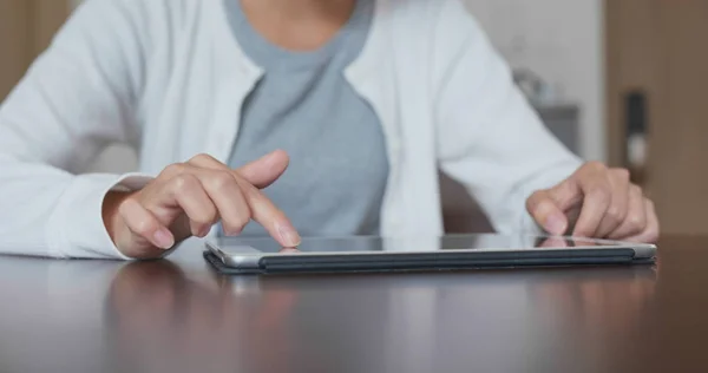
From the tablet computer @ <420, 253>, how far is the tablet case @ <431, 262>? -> roughly 0.8 centimeters
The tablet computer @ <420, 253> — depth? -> roughly 70.7 centimeters
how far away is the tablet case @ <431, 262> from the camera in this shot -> roughly 70.8 centimeters
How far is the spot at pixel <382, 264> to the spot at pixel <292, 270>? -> roughly 4.9 centimeters
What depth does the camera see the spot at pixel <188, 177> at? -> roughly 76.6 centimeters
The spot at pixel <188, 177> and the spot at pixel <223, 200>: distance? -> roughly 2.8 centimeters
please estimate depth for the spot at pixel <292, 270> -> roughly 69.9 centimeters
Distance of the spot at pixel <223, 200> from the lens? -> roughly 75.4 centimeters
